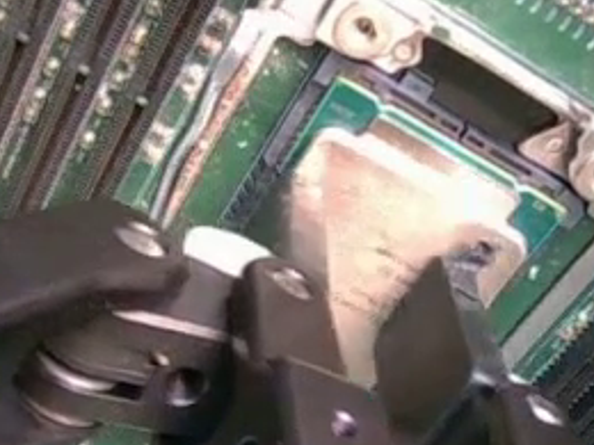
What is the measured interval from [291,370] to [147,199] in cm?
7.5

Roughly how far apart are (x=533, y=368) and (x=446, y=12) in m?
0.072

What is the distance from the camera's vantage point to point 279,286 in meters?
0.111

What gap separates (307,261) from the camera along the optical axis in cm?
13.3

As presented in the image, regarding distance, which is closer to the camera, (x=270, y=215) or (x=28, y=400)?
(x=28, y=400)

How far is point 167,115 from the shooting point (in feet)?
0.498

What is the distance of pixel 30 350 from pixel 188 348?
19 mm

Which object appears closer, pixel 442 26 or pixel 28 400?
pixel 28 400

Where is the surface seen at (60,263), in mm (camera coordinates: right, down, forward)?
(-25, 4, 96)

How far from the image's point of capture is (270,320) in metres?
0.103

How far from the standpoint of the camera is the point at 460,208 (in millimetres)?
151

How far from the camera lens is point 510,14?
14.3cm

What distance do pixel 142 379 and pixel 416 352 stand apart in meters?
0.049

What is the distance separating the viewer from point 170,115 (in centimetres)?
15.2

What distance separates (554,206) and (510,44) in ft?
0.093

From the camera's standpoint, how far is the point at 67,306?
9.4cm

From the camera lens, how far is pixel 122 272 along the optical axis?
0.331 ft

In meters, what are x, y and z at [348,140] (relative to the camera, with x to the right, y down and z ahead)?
(0.008, -0.013, 0.146)

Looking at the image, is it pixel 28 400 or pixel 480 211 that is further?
pixel 480 211

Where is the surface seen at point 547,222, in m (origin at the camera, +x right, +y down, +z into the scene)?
(0.043, 0.000, 0.155)
